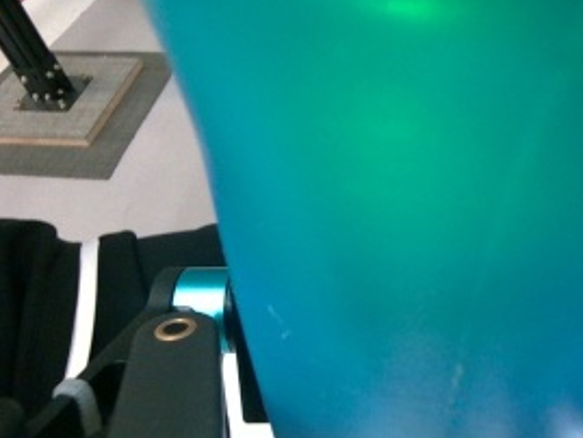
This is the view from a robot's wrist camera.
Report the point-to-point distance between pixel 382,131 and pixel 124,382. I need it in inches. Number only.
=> 1.9
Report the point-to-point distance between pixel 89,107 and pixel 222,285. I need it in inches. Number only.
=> 61.7
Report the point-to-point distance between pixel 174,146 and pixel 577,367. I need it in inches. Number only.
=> 53.5
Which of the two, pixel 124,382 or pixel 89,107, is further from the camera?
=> pixel 89,107
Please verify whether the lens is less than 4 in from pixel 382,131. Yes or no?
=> Yes.
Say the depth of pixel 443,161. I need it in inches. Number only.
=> 1.7
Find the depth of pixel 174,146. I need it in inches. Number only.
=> 53.3
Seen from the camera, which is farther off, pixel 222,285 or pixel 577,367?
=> pixel 222,285
